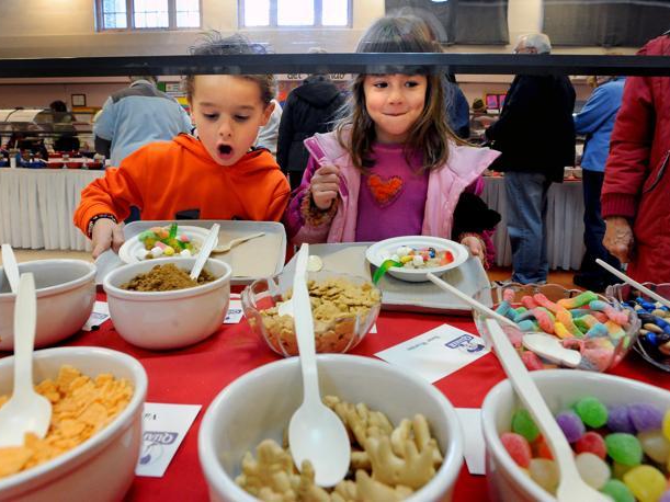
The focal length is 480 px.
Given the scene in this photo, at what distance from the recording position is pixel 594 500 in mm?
320

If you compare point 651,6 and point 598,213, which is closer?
point 651,6

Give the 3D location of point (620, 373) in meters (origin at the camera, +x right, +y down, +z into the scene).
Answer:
(0.35, 0.15, 0.60)

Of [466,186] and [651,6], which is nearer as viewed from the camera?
[651,6]

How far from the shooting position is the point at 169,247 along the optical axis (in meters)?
1.00

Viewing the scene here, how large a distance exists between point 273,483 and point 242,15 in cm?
40

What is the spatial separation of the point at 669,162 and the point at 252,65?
3.83 ft

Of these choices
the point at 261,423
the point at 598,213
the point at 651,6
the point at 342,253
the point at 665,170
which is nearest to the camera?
the point at 261,423

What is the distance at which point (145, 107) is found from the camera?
230 centimetres

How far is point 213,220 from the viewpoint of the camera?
3.89ft

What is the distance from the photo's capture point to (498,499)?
0.34 metres

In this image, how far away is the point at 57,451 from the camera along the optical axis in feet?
1.18

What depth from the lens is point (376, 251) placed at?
39.5 inches

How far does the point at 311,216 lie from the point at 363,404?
80 cm

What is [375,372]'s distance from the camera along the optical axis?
439 mm

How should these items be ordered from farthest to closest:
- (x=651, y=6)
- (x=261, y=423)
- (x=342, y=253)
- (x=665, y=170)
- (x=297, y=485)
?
(x=665, y=170) → (x=342, y=253) → (x=651, y=6) → (x=261, y=423) → (x=297, y=485)

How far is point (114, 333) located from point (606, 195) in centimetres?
129

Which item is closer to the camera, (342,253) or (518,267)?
(342,253)

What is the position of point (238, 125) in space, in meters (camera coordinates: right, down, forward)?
(-0.24, -0.32, 1.21)

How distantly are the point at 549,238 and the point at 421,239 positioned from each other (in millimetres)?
2686

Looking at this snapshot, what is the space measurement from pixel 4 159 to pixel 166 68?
3792mm

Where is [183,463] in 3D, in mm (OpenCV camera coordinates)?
(-134, 187, 422)

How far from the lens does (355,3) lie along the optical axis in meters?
0.48
